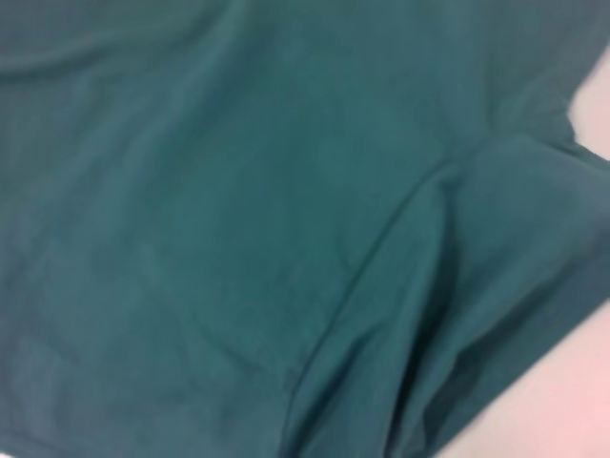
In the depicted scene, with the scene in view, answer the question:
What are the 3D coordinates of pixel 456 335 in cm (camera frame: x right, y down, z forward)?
(6.4, 4.6, 25.6)

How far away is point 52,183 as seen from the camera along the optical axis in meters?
0.27

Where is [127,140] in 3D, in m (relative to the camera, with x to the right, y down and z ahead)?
(-0.088, -0.043, 0.277)

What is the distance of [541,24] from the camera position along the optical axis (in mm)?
318

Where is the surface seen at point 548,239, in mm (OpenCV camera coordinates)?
(112, 4, 273)

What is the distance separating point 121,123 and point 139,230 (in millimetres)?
55

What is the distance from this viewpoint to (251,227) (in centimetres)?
27.2

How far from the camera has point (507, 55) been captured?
31.1cm

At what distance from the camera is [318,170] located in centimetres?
28.3

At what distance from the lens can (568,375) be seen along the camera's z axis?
0.27 metres

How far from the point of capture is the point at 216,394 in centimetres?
24.8

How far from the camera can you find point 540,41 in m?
0.32

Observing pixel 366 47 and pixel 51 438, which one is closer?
pixel 51 438

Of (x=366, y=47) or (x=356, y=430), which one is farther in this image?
(x=366, y=47)

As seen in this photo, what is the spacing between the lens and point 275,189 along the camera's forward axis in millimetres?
278

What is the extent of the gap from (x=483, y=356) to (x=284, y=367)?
9.0cm

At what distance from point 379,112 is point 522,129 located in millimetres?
74

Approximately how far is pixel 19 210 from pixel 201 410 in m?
0.12

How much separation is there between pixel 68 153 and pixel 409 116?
167mm

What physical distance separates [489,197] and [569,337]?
0.07 metres
